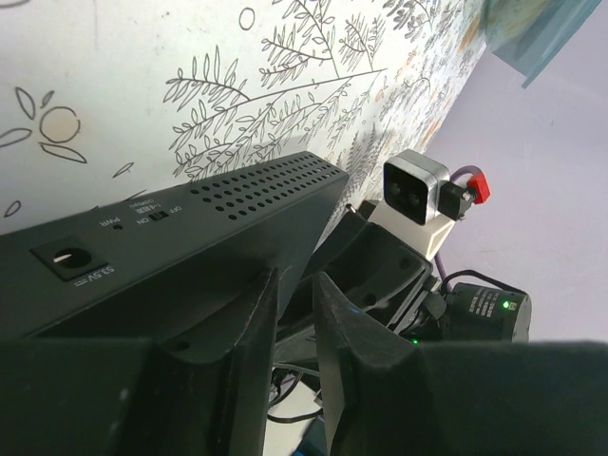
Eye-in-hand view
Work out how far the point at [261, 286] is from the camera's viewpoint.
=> 4.7 inches.
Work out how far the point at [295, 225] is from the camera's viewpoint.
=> 5.9 inches.
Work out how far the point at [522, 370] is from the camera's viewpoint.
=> 1.2 inches.
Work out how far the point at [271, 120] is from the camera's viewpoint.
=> 5.4 inches.
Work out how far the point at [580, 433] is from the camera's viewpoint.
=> 1.1 inches.
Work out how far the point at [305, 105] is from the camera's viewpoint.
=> 6.1 inches.
